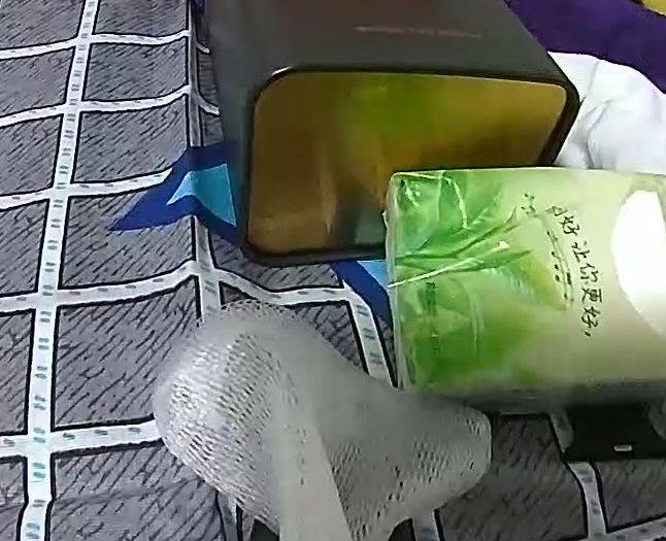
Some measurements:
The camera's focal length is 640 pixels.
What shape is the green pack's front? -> It looks roughly rectangular.
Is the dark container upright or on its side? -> On its side
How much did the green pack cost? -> The photo doesn't show a price, so I can't tell what it cost.
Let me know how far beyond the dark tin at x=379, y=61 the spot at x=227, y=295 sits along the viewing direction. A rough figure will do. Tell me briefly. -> My estimate is 21 mm.
